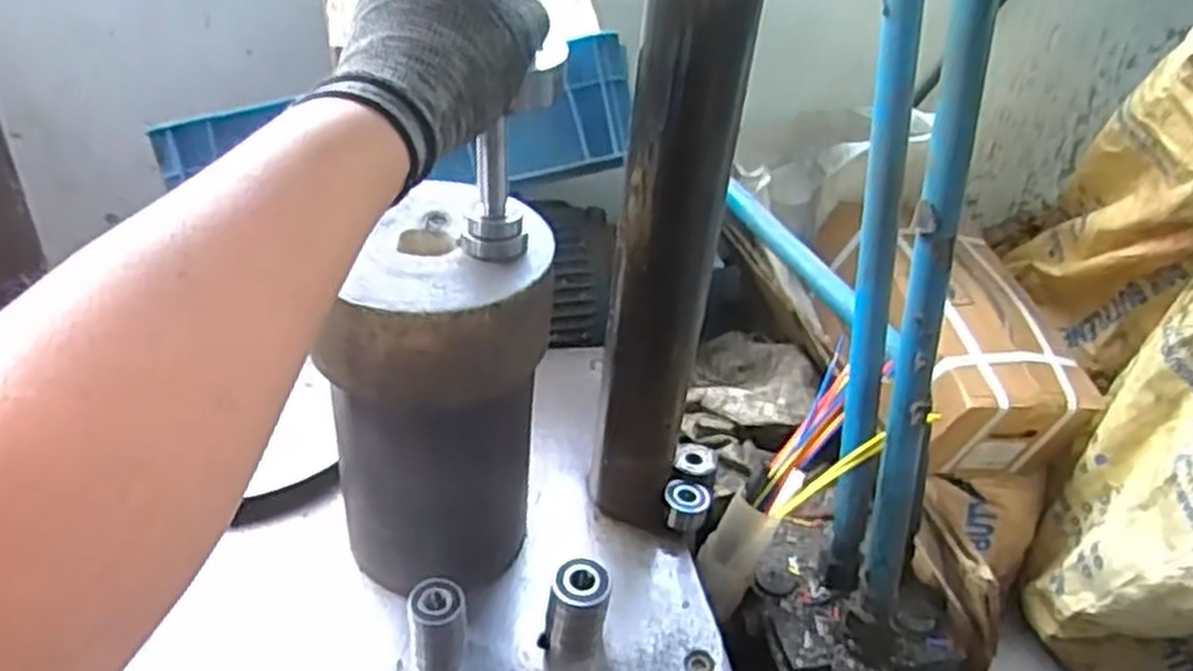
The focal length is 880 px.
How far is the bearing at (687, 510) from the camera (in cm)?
68.6
